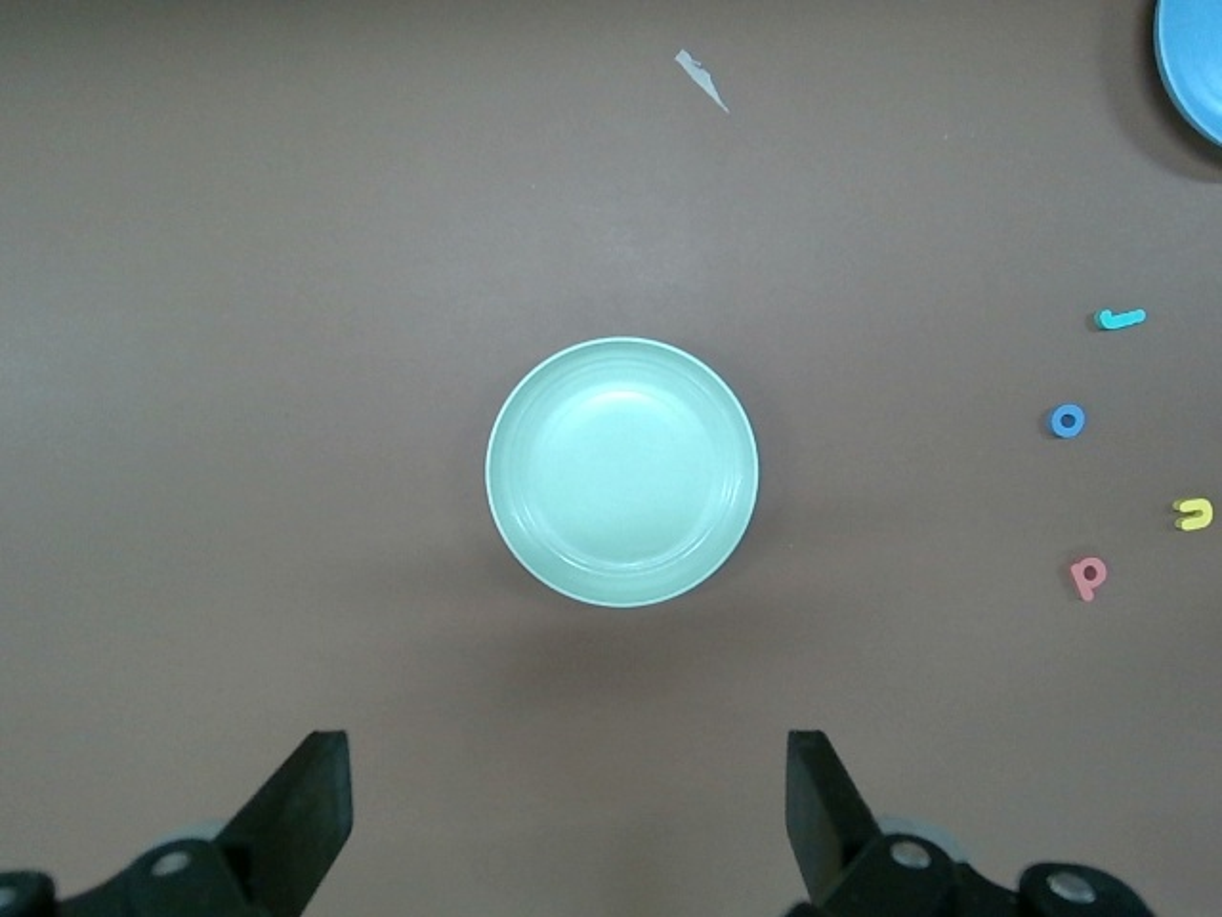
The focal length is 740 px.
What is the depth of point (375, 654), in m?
0.58
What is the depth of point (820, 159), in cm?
53.6
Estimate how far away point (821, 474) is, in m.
0.56
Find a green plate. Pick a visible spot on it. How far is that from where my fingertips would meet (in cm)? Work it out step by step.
Where the fingertips would meet: at (570, 746), depth ~ 16.4 cm
Green plate: at (621, 447), depth ~ 55.2 cm
Forward = object depth - fingertip depth = 55.2 - 16.4 = 38.8 cm
Right of the fingertips ~ 1.4 cm
Down from the fingertips ~ -7.6 cm
Total distance = sqrt(forward**2 + right**2 + down**2) = sqrt(38.8**2 + 1.4**2 + (-7.6)**2) = 39.6 cm
